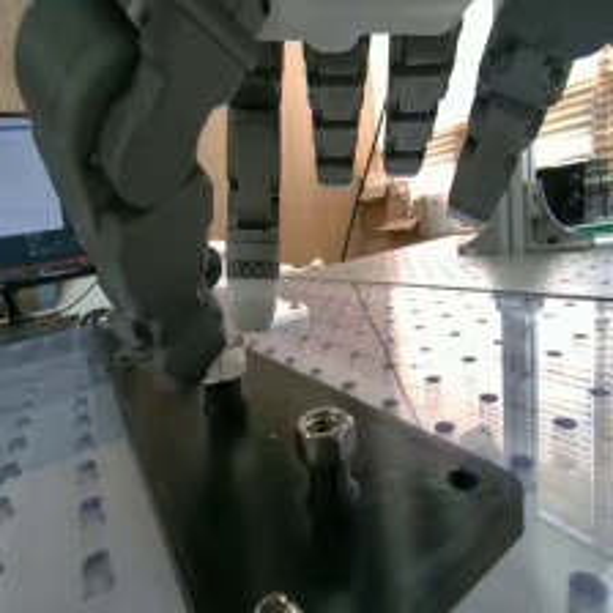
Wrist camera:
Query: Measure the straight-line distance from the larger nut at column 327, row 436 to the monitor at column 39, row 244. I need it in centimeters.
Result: That's roughly 106.2 cm.
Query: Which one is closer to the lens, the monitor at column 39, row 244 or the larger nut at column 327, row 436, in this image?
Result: The larger nut is closer to the camera.
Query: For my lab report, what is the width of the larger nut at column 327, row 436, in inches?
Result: Around 0.5 in across.
